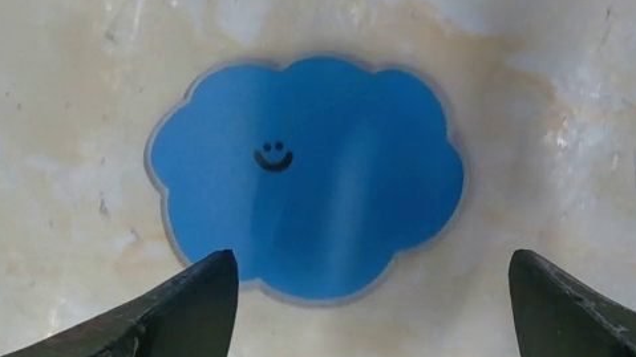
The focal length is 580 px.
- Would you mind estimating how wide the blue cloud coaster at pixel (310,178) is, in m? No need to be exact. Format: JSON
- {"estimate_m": 0.09}
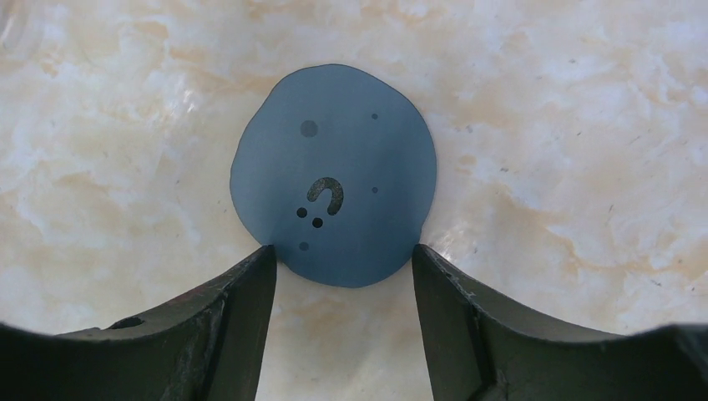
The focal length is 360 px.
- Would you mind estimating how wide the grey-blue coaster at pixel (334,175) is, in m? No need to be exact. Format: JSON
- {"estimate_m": 0.08}
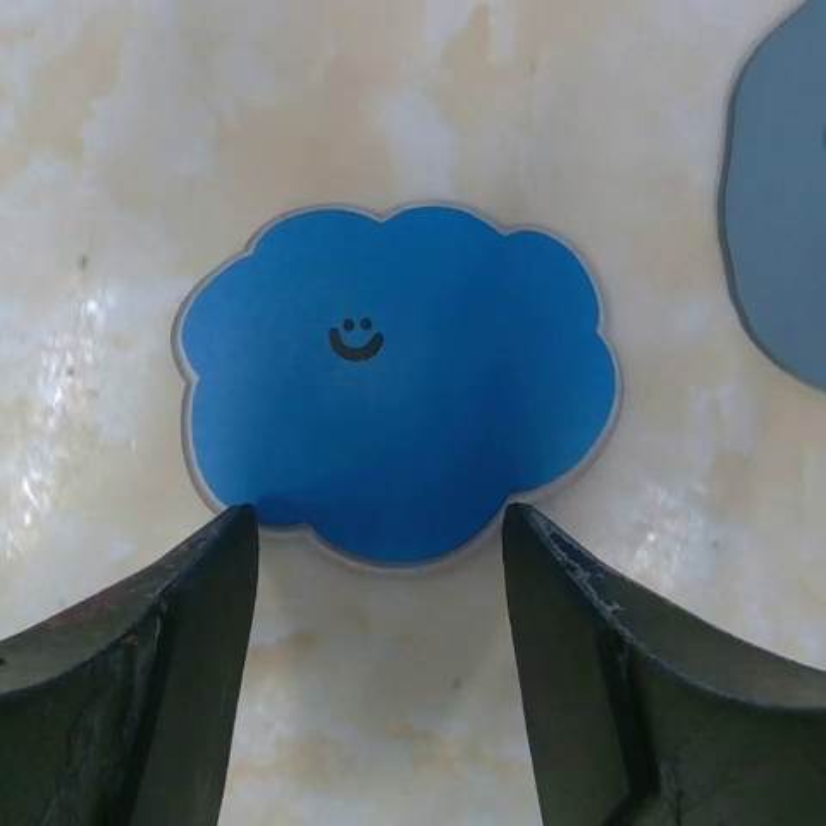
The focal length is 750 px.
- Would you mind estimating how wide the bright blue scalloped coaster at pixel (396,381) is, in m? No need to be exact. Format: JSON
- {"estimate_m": 0.09}
